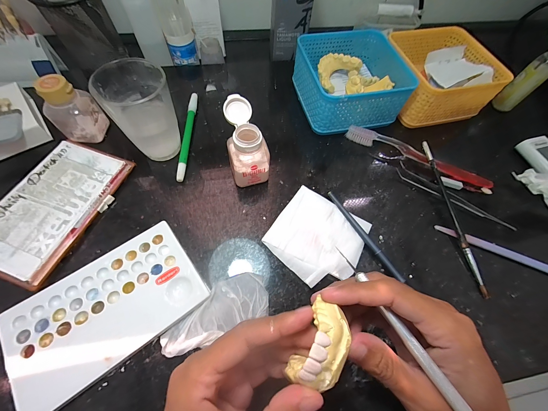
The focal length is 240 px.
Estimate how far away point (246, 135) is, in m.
0.246
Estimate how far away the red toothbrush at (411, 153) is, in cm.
31.1
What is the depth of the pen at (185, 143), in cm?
31.2
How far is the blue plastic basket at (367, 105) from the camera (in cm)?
33.7
